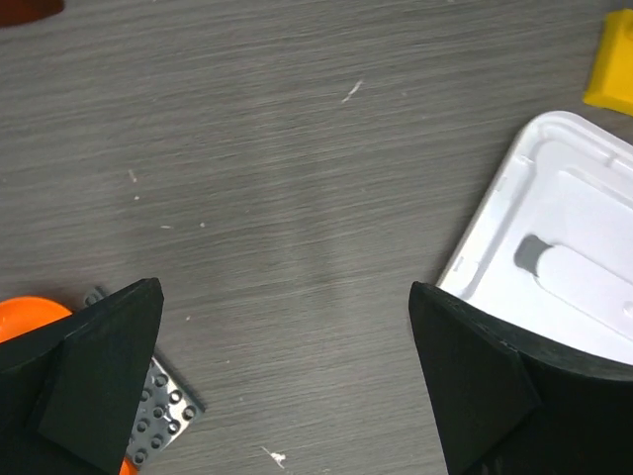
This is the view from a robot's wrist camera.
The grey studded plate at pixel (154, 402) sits 0.310 metres from the camera.
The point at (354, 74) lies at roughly 0.347 metres from the camera.
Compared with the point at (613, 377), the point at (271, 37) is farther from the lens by 0.274 metres.
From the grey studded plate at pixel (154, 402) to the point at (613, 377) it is 0.311 metres.
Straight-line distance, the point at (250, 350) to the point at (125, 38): 0.268 metres.
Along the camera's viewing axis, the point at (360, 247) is 0.339 metres out.
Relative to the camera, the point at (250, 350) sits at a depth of 0.328 metres.
